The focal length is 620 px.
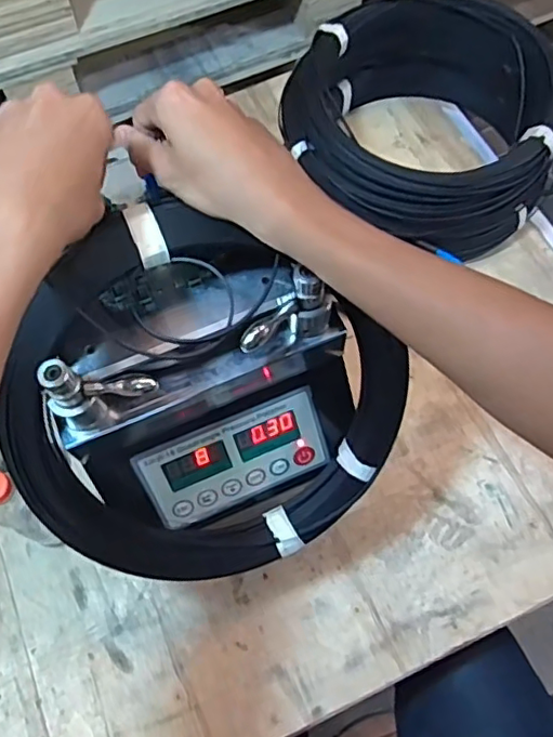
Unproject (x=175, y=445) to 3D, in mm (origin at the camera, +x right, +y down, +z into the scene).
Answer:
(-79, 61, 486)

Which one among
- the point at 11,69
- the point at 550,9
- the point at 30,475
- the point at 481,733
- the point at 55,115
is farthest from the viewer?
the point at 550,9

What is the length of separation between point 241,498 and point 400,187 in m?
0.38

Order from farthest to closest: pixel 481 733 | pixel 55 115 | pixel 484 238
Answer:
pixel 484 238, pixel 481 733, pixel 55 115

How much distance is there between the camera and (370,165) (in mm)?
689

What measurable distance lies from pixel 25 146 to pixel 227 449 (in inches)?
10.85

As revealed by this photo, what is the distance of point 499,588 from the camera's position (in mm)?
602

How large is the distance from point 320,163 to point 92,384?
41.7 cm

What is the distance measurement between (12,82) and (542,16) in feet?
3.34

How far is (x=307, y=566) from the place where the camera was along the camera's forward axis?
0.62m

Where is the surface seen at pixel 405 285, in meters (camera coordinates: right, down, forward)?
(0.073, -0.047, 0.352)

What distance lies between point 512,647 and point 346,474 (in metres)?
0.35

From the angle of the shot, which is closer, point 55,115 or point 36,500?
point 55,115

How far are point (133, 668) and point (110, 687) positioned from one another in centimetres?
2.6

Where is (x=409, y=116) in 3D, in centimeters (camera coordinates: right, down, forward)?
(18.2, -34.5, 85.5)

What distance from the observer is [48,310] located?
372 mm

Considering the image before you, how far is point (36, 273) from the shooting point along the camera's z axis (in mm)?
292

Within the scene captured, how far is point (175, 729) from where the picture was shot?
559mm

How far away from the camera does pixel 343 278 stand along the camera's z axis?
36.8 centimetres

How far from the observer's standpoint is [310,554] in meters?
0.62

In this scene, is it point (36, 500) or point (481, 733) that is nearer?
point (36, 500)

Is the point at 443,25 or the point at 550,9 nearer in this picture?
the point at 443,25

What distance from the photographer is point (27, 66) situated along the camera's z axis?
0.81 meters
